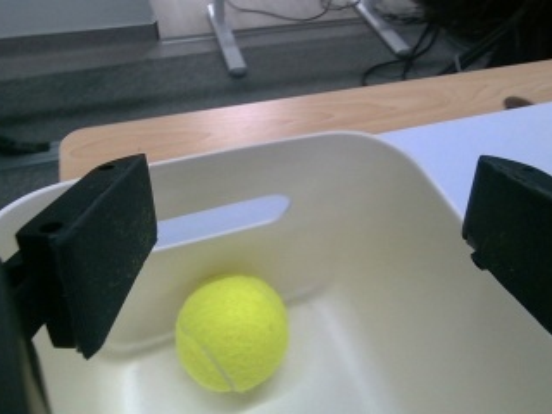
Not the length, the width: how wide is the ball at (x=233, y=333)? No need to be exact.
7 centimeters

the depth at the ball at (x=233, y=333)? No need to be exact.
Estimated at 20 centimeters.

